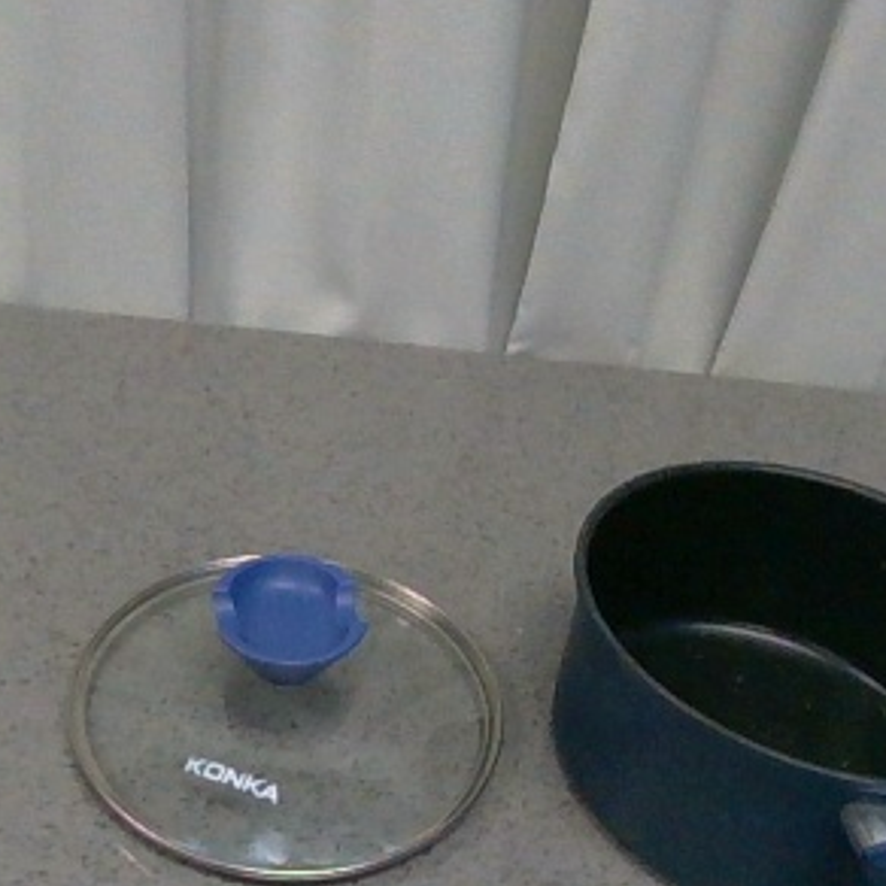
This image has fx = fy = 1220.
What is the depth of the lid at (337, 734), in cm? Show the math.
True size ≈ 16.5 cm
Opposite edges: (81, 665), (485, 775)
Apparent size = √((485 − 81)² + (775 − 665)²) = 419 px
Depth = focal length × true size ÷ apparent size = 1220 × 16.5 ÷ 419 = 48.0 cm
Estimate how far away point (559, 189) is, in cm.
66.5
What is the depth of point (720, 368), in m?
0.734
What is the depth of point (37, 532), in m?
0.570
